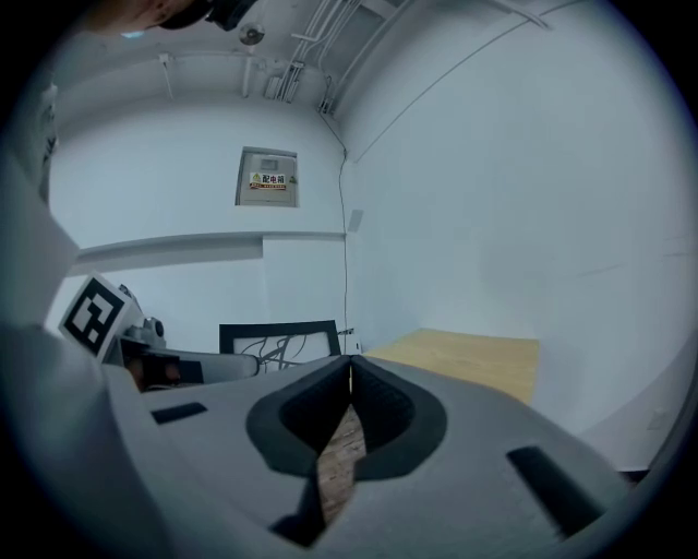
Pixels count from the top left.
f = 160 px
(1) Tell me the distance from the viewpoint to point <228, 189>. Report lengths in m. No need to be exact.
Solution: 0.92 metres.
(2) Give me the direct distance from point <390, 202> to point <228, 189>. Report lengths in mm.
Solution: 1129 millimetres.
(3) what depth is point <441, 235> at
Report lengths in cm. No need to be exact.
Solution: 75 centimetres.
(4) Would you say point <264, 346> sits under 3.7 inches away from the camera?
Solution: No.
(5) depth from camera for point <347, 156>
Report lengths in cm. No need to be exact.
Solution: 137 centimetres.
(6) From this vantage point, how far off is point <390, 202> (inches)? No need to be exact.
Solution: 40 inches.
